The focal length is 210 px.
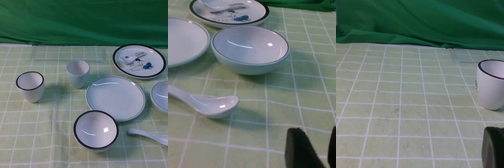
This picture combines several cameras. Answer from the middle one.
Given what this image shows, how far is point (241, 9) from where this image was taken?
547 millimetres

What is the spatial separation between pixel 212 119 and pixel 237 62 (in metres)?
0.092

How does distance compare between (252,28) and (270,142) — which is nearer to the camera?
(270,142)

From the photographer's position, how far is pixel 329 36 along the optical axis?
50.1cm

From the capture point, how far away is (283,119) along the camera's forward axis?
0.292m

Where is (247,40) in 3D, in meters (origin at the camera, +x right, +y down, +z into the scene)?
(-0.008, -0.084, 0.407)

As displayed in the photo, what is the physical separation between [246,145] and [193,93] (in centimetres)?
11.7

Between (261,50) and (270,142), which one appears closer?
(270,142)

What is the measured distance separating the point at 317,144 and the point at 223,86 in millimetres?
159

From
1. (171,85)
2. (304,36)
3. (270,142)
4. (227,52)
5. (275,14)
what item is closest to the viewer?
(270,142)

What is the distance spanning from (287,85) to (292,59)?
0.080m

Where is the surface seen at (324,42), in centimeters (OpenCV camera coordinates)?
(15.8, -9.2, 47.7)

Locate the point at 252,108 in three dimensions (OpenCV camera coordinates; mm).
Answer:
(1, 34, 302)

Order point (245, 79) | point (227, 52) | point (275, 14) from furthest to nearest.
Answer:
1. point (275, 14)
2. point (227, 52)
3. point (245, 79)

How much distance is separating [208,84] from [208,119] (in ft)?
0.231

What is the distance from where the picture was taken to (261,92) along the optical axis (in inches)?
12.91

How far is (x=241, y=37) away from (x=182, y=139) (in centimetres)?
22.6

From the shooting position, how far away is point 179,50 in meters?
0.382

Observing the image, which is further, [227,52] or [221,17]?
[221,17]

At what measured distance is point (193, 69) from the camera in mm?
353

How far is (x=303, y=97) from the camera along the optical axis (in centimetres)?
33.2

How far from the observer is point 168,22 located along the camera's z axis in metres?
0.440

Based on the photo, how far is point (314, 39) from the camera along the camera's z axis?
48.0 cm
